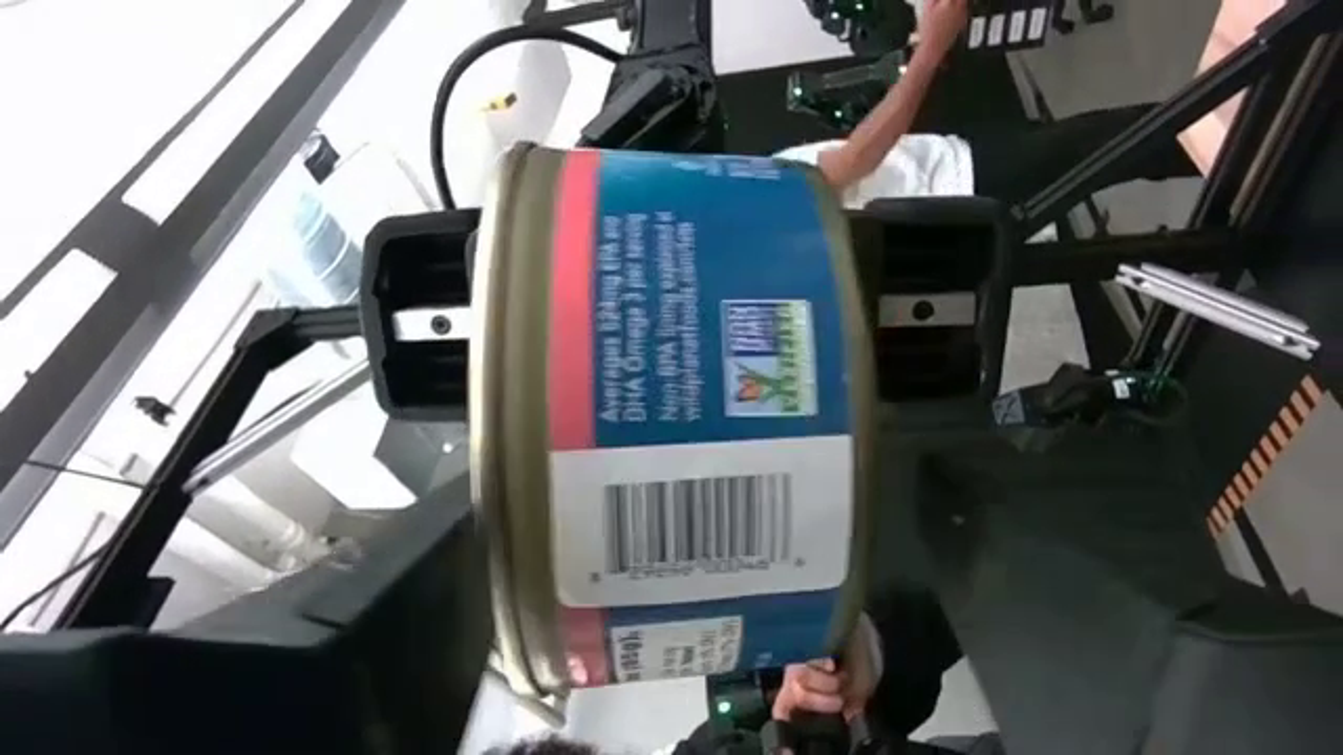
the blue-labelled can at pixel (672,399) grasp width: 5.5 cm
longest side of the blue-labelled can at pixel (672,399): 8.0 cm
the blue-labelled can at pixel (672,399) camera depth: 9.2 cm
